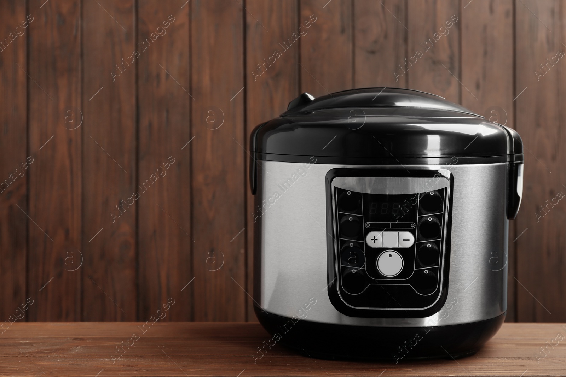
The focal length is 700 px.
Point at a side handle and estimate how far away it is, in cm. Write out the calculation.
Location: (514, 189)
Edges: (512, 219), (517, 162)
Span in pixels = √((517 − 512)² + (219 − 162)²) = 57 px
Real span ≈ 6.4 cm
Depth = focal length × real span / span in pixels = 700 × 6.4 / 57 = 78.6 cm
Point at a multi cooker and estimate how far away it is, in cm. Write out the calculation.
Location: (383, 225)
Edges: (347, 357), (417, 92)
Span in pixels = √((417 − 347)² + (357 − 92)²) = 274 px
Real span ≈ 28.8 cm
Depth = focal length × real span / span in pixels = 700 × 28.8 / 274 = 73.6 cm
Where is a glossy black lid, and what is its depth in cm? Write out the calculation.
Location: (382, 128)
Edges: (257, 126), (518, 135)
Span in pixels = √((518 − 257)² + (135 − 126)²) = 261 px
Real span ≈ 27.5 cm
Depth = focal length × real span / span in pixels = 700 × 27.5 / 261 = 73.8 cm
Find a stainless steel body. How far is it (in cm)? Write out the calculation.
Location: (308, 244)
Edges: (256, 240), (505, 248)
Span in pixels = √((505 − 256)² + (248 − 240)²) = 249 px
Real span ≈ 26.7 cm
Depth = focal length × real span / span in pixels = 700 × 26.7 / 249 = 75.1 cm
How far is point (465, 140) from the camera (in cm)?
72.2
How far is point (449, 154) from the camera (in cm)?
71.8
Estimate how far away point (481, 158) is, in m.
0.731
